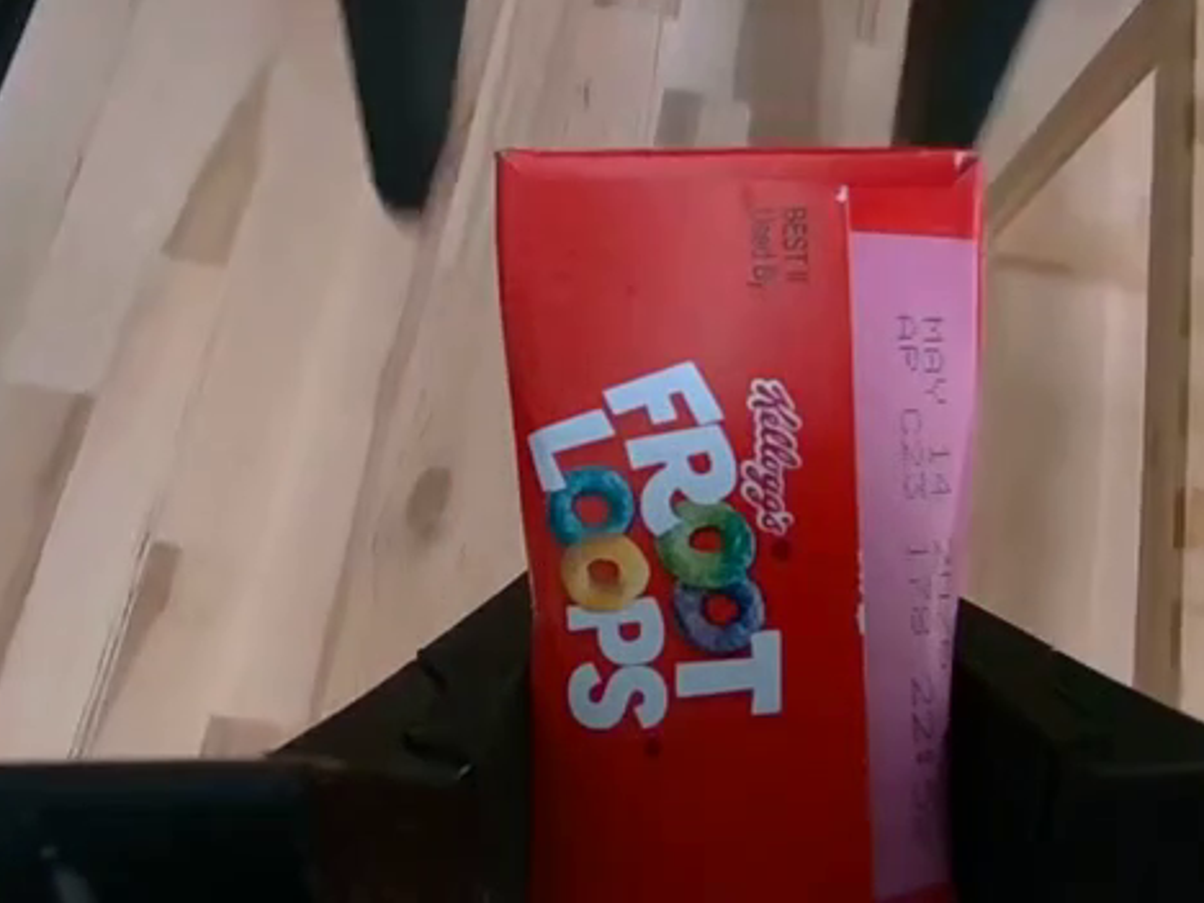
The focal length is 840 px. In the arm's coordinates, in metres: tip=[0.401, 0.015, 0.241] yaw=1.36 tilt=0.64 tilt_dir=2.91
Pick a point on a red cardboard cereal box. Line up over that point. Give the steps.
Red cardboard cereal box: pixel (739, 284)
Going straight down, the gripper lands at: (717, 582)
Gap right in the image: about -0.002 m
Gap up in the image: about 0.021 m
Image right, in the arm's axes = (cos(yaw), sin(yaw)) = (cos(1.36), sin(1.36)) = (0.209, 0.978)
Image up, in the arm's axes = (-sin(yaw), cos(yaw)) = (-0.978, 0.209)
Move = gap right * image right + gap up * image up = -0.002 * (0.209, 0.978) + 0.021 * (-0.978, 0.209) = (-0.021, 0.002) m
Goal = tip + move = (0.401, 0.015) + (-0.021, 0.002) = (0.380, 0.017) m
Distance to move = sqrt((-0.021)^2 + 0.002^2) = 0.021 m
Already lined up (within 0.02 m)? 0.021 >= 0.02, so no
